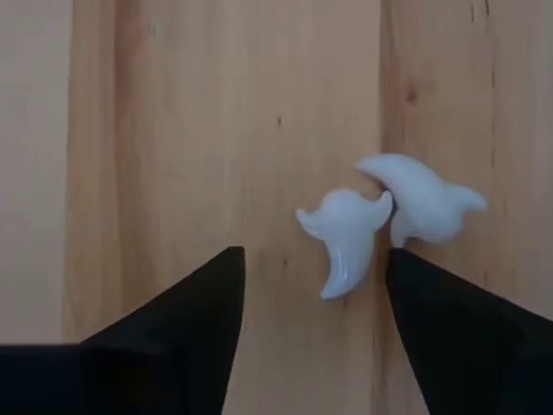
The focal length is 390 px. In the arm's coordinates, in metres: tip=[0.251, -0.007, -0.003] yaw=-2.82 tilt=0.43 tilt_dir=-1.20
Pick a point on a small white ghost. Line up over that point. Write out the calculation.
Small white ghost: pixel (348, 219)
Going straight down, the gripper lands at: (323, 267)
Offset right in the image ≈ 0.007 m
Offset up in the image ≈ 0.015 m
Image right, in the arm's axes = (cos(yaw), sin(yaw)) = (cos(-2.82), sin(-2.82)) = (-0.949, -0.316)
Image up, in the arm's axes = (-sin(yaw), cos(yaw)) = (0.316, -0.949)
Move = offset right · image right + offset up · image up = 0.007 · (-0.949, -0.316) + 0.015 · (0.316, -0.949) = (-0.002, -0.016) m
New position = tip + move = (0.251, -0.007) + (-0.002, -0.016) = (0.249, -0.023) m
Length of the move = √((-0.002)² + (-0.016)²) = 0.016 m
Lined up before moving (within 0.02 m)? 0.016 < 0.02, so yes
